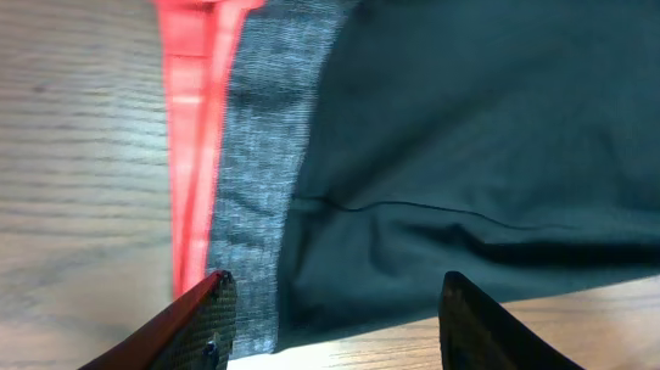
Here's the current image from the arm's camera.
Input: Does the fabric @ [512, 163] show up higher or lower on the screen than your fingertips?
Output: higher
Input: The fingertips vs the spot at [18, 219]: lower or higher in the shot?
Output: lower
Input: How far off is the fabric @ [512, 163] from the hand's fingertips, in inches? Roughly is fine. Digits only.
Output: 7
